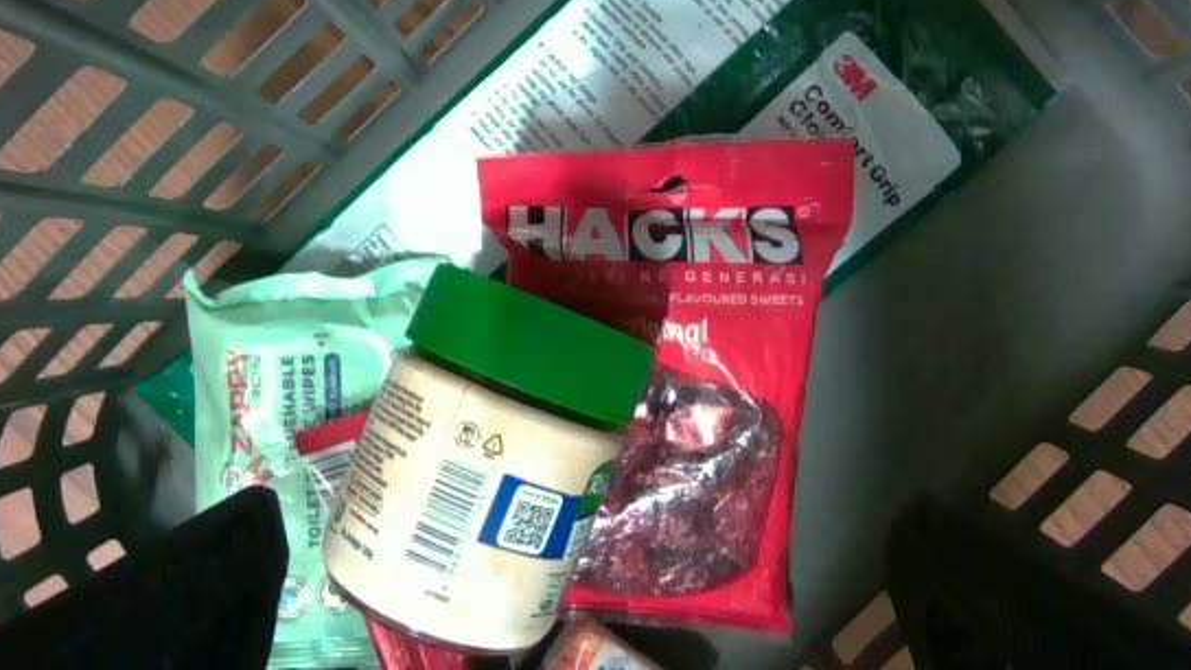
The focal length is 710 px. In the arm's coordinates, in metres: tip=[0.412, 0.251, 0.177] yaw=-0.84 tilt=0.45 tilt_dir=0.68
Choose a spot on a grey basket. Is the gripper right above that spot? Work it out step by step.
Grey basket: at (95, 143)
Spot straight below the gripper: (569, 413)
Offset right in the image ≈ -0.099 m
Offset up in the image ≈ 0.059 m
Image right, in the arm's axes = (cos(yaw), sin(yaw)) = (cos(-0.84), sin(-0.84)) = (0.667, -0.745)
Image up, in the arm's axes = (-sin(yaw), cos(yaw)) = (0.745, 0.667)
Move = offset right * image right + offset up * image up = -0.099 * (0.667, -0.745) + 0.059 * (0.745, 0.667) = (-0.022, 0.113) m
Goal = tip + move = (0.412, 0.251) + (-0.022, 0.113) = (0.390, 0.364) m
Distance to move = sqrt((-0.022)^2 + 0.113^2) = 0.115 m
Lined up (within 0.02 m)? 0.115 >= 0.02, so no
